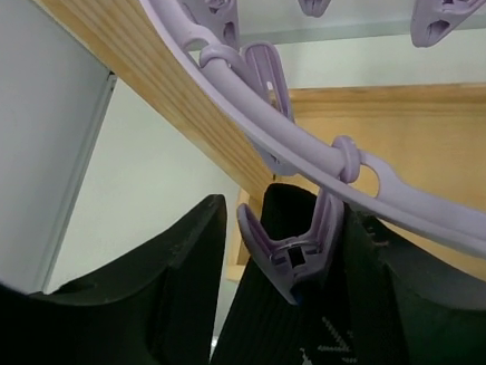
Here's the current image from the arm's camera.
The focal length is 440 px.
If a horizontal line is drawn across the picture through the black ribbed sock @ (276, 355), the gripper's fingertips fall above it.
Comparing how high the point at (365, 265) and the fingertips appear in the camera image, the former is lower.
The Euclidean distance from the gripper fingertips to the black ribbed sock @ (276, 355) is 2.0 inches.
